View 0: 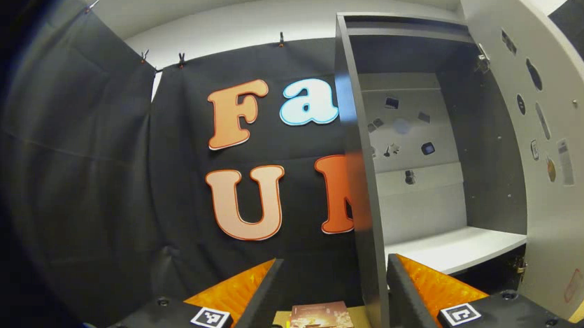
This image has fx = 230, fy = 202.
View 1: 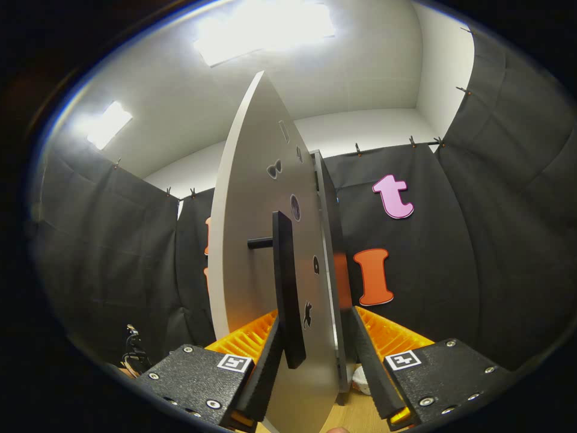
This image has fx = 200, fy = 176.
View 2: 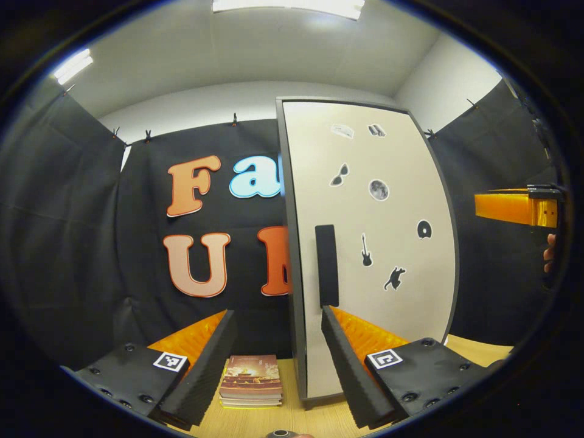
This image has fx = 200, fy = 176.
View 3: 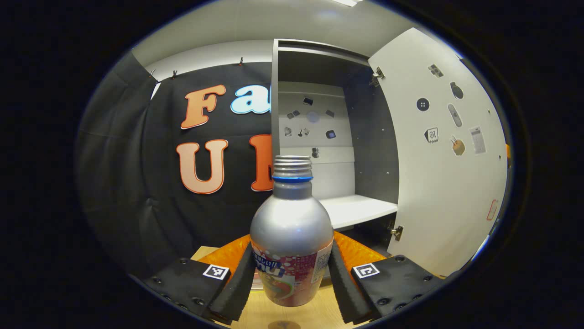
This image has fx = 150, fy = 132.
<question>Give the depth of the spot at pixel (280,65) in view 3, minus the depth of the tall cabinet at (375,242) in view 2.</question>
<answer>4.5 inches</answer>
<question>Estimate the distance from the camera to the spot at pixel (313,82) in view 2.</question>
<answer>70.8 inches</answer>
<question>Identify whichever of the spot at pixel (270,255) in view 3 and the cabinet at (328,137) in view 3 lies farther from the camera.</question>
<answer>The cabinet at (328,137) in view 3</answer>
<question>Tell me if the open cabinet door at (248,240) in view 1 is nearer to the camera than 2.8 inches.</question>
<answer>No</answer>
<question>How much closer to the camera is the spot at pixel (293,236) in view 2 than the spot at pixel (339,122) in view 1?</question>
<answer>64.2 inches</answer>
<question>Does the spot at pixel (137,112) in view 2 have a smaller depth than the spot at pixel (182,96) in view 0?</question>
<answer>No</answer>
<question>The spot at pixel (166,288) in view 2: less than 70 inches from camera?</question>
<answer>Yes</answer>
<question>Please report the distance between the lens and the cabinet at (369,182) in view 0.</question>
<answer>13.3 inches</answer>
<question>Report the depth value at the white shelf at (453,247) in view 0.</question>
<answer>15.2 inches</answer>
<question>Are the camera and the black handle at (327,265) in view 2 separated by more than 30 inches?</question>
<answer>No</answer>
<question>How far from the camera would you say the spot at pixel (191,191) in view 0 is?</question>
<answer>33.3 inches</answer>
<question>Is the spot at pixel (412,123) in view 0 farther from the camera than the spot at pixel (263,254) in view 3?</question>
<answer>Yes</answer>
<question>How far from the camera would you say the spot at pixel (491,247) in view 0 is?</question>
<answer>11.7 inches</answer>
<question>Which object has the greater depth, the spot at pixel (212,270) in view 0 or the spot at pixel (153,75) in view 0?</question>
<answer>The spot at pixel (153,75) in view 0</answer>
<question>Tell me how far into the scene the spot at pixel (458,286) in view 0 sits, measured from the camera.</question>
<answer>3.1 inches</answer>
